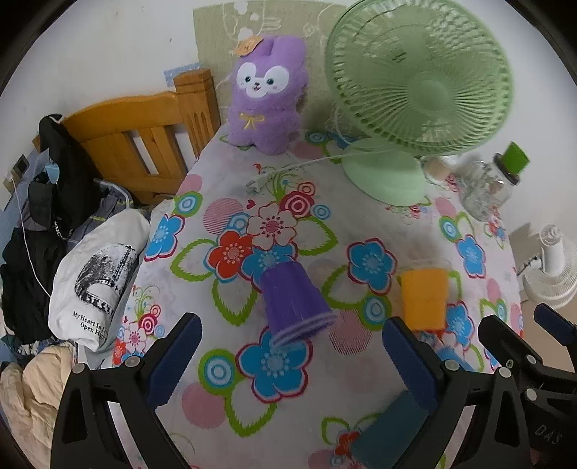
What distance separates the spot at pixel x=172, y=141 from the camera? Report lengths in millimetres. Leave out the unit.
466
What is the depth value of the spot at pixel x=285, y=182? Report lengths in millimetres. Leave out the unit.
349
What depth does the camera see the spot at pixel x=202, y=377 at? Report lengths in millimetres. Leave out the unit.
215
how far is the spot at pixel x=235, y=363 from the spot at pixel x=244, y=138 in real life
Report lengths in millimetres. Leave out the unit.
359
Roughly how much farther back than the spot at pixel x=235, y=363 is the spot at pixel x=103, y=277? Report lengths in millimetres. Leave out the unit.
116
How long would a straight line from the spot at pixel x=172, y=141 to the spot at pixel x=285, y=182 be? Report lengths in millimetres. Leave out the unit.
366
